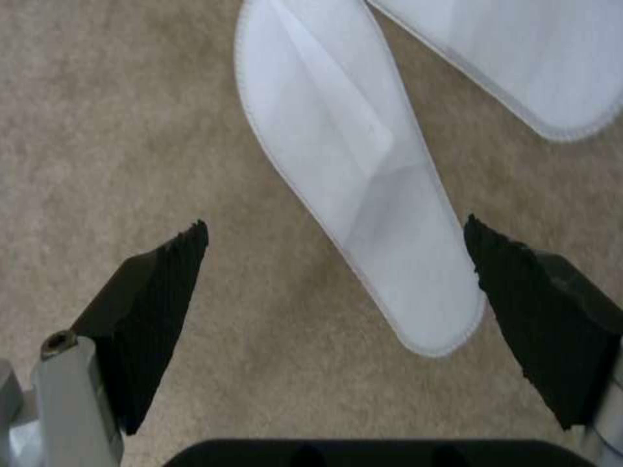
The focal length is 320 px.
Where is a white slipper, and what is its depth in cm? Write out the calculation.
Position in the image: (325, 102)
Edge pixels: (298, 196), (425, 145)
Span in the image = √((425 - 298)² + (196 - 145)²) = 137 px
True span ≈ 10.8 cm
Depth = focal length × true span / span in the image = 320 × 10.8 / 137 = 25.2 cm
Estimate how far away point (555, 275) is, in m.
0.085
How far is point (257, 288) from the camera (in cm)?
29.8
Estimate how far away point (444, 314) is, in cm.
29.1
